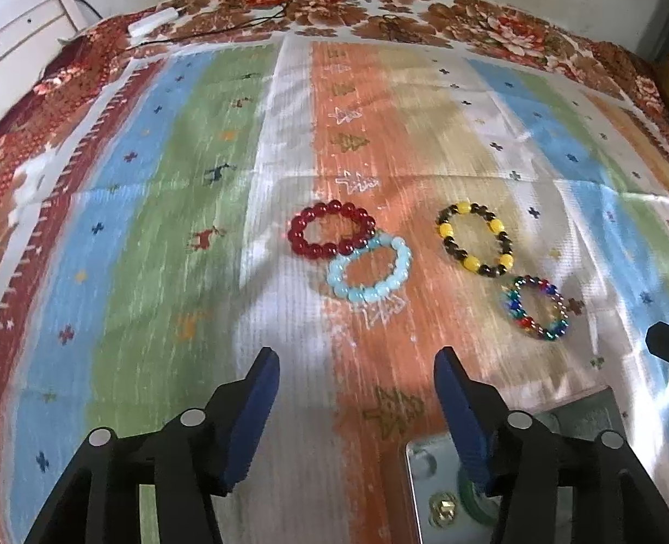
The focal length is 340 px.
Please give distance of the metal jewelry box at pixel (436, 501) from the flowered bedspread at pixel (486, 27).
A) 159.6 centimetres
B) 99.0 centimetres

B

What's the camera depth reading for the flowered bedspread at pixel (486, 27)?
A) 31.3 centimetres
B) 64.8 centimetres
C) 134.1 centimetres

B

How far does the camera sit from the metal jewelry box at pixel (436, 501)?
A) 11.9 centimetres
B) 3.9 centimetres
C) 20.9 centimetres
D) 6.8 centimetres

A

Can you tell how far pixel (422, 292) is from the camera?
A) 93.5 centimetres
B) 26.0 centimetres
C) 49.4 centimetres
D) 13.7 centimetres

B

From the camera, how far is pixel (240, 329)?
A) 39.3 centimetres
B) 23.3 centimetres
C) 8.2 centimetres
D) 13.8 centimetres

B

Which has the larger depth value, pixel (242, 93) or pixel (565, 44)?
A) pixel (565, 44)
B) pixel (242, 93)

A

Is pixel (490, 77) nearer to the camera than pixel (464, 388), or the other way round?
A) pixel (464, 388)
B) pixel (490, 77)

A

